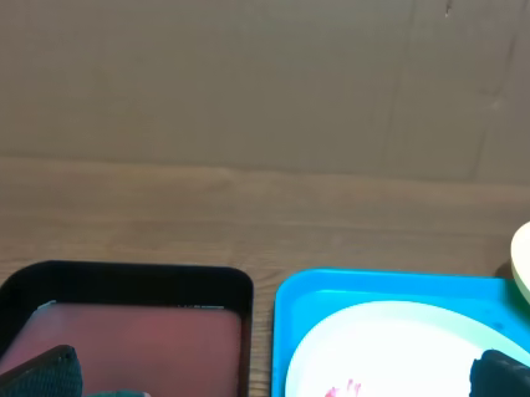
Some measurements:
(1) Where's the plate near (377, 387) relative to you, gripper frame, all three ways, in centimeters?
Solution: 7.0 cm right / 15.4 cm down / 13.3 cm forward
